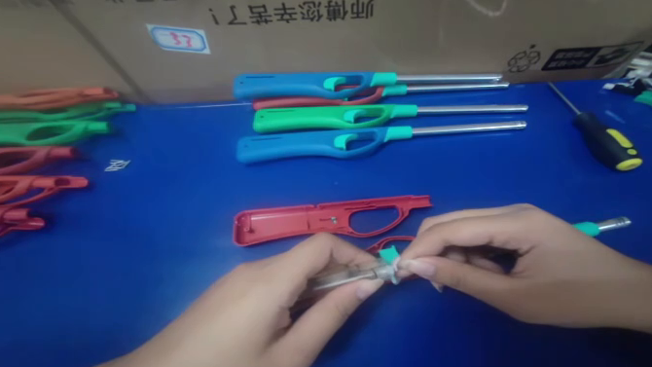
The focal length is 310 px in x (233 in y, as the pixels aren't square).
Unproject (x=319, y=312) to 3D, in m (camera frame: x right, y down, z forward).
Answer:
(-0.003, 0.086, 0.150)

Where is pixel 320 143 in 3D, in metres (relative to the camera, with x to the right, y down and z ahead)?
(-0.004, -0.045, 0.278)

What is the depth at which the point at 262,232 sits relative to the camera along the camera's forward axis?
23.5 cm

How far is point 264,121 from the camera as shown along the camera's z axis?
0.30m

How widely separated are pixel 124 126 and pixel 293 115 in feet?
0.58

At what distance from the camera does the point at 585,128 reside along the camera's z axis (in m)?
0.28

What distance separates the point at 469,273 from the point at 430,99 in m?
0.25

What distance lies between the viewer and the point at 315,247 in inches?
6.30

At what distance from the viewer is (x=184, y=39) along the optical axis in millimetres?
289

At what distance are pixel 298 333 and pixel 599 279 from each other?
0.477ft

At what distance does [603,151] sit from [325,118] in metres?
0.25

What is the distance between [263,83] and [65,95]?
191 mm

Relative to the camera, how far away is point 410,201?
24.1 cm

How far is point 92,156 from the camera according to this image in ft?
1.02

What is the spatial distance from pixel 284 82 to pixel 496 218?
0.812ft

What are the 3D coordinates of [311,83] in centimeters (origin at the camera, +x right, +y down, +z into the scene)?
(-1.2, -12.4, 30.7)

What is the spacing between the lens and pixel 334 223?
9.33 inches

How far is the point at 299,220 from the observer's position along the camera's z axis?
0.784 feet
